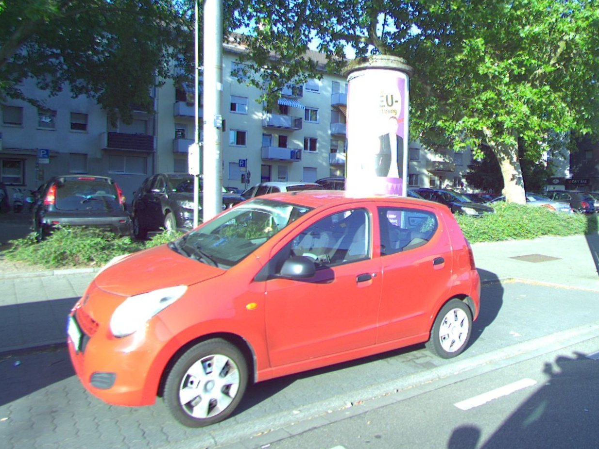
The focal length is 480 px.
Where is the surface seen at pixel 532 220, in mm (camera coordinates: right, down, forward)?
(7243, -114, 14469)

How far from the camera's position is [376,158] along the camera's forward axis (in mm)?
10460

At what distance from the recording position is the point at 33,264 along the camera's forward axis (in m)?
7.34

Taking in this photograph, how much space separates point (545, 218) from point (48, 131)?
3208cm

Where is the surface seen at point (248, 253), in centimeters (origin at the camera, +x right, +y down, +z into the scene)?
(-35, 19, 344)

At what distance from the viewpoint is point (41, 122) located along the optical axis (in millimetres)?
34190

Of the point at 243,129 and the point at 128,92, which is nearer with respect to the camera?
the point at 128,92

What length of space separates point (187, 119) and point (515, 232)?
31.1 metres

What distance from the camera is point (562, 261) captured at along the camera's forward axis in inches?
371

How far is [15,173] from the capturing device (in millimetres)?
33767

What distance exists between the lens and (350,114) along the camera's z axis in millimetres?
10791

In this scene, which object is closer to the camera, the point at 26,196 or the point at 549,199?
the point at 26,196

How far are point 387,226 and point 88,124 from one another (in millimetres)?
35113

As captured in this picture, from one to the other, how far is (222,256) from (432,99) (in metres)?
12.7

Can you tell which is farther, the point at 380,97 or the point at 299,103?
the point at 299,103

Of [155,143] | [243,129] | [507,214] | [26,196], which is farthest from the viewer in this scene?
[243,129]

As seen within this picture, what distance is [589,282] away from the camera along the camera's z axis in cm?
757

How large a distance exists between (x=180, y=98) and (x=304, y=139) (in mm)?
11870

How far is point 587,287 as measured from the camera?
733 centimetres

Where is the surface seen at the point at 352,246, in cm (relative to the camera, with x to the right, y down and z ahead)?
(48, 19, 426)

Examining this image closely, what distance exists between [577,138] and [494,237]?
144 feet

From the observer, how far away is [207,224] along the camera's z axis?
432cm

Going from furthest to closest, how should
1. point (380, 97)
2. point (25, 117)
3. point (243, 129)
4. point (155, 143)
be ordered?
point (243, 129) > point (155, 143) > point (25, 117) > point (380, 97)
